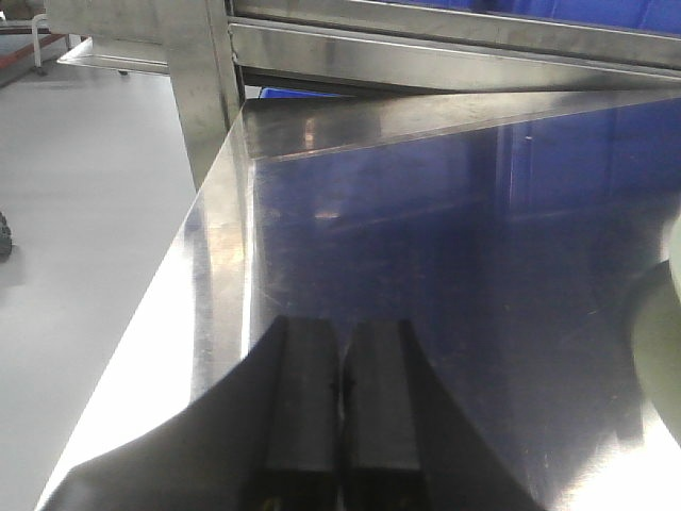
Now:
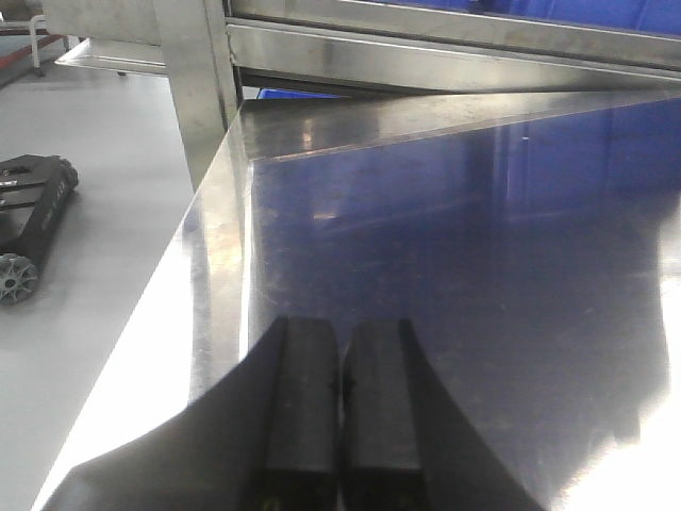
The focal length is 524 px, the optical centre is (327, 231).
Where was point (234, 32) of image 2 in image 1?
[236, 31]
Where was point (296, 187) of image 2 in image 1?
[298, 187]
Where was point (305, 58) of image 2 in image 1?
[308, 57]
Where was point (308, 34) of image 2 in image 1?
[310, 33]
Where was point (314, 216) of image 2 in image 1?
[316, 216]
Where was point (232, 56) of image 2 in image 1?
[234, 55]
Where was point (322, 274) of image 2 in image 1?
[325, 274]
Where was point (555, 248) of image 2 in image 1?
[560, 249]
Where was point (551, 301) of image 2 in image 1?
[556, 303]
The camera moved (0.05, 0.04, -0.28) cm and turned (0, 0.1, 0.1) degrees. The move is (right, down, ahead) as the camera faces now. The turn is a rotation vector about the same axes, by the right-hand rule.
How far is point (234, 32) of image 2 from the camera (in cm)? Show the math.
Match in image 1: (236, 31)
Lens distortion: small
With the camera's turn undone = (236, 31) rotated by (0, -0.1, -0.1) degrees = (235, 31)
Parallax in x = 235 - 234 = 1 px, too small to triangulate
Depth by eye: about 53.9 cm
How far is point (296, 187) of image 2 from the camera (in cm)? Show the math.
Match in image 1: (298, 187)
Lens distortion: small
With the camera's turn undone = (298, 187) rotated by (0, -0.1, -0.1) degrees = (297, 187)
Parallax in x = 297 - 296 = 1 px, too small to triangulate
Depth by eye: about 40.7 cm
